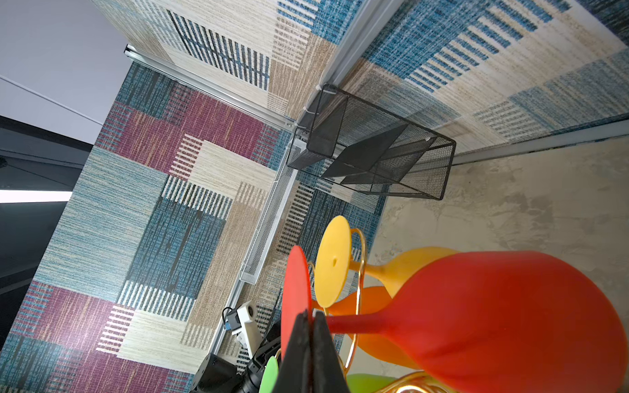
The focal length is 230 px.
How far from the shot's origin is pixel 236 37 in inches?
18.12

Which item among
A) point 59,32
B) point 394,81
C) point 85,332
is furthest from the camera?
point 59,32

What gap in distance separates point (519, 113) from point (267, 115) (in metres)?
0.651

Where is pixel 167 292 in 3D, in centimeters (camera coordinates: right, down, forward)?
(-46.6, 28.5, 72.4)

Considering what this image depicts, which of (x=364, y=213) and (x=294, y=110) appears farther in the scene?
(x=364, y=213)

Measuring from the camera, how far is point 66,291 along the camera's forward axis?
655mm

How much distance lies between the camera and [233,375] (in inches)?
16.95

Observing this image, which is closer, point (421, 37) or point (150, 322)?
point (421, 37)

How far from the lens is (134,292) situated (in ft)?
2.296

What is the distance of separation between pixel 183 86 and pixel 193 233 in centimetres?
45.2

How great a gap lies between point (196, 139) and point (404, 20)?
0.671 m

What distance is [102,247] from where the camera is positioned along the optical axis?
2.227 feet

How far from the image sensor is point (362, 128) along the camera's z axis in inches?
26.37

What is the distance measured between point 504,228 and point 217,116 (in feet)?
2.671

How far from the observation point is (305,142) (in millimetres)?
736

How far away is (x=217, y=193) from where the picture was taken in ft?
2.507

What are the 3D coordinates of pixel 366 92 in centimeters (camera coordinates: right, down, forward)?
(11.5, -21.8, 51.6)

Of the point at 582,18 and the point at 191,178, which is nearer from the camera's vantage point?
the point at 582,18

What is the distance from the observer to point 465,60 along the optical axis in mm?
352

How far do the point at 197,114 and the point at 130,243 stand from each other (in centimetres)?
43.1

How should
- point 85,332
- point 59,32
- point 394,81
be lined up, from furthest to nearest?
point 59,32 > point 85,332 > point 394,81

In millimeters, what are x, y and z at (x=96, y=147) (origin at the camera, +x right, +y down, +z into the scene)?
(-657, -139, 677)

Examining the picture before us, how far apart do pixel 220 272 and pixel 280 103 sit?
0.549 meters
